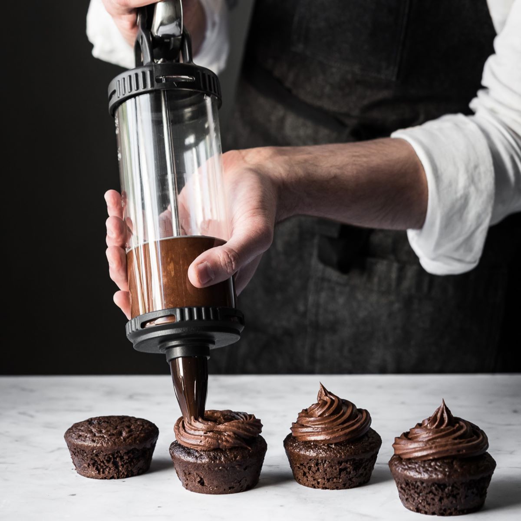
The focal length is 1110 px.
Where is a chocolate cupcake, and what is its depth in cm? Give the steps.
Pixel: (442, 466)
Edges: (440, 515), (444, 402)
Size in the image = √((444 - 440)² + (515 - 402)²) = 113 px
True size ≈ 7.1 cm
Depth = focal length × true size / size in the image = 1110 × 7.1 / 113 = 69.7 cm
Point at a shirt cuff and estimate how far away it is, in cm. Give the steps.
Pixel: (452, 193)
Edges: (450, 115), (453, 273)
Size in the image = √((453 - 450)² + (273 - 115)²) = 158 px
True size ≈ 12.4 cm
Depth = focal length × true size / size in the image = 1110 × 12.4 / 158 = 87.1 cm
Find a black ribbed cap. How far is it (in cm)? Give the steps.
Pixel: (162, 82)
Edges: (108, 86), (216, 77)
Size in the image = √((216 - 108)² + (86 - 77)²) = 108 px
True size ≈ 7.0 cm
Depth = focal length × true size / size in the image = 1110 × 7.0 / 108 = 71.9 cm
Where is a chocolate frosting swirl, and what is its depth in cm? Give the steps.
Pixel: (441, 437)
Edges: (392, 445), (486, 434)
Size in the image = √((486 - 392)² + (445 - 434)²) = 95 px
True size ≈ 6.0 cm
Depth = focal length × true size / size in the image = 1110 × 6.0 / 95 = 70.1 cm
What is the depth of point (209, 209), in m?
0.759
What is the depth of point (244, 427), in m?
0.752
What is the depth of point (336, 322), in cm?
107.1
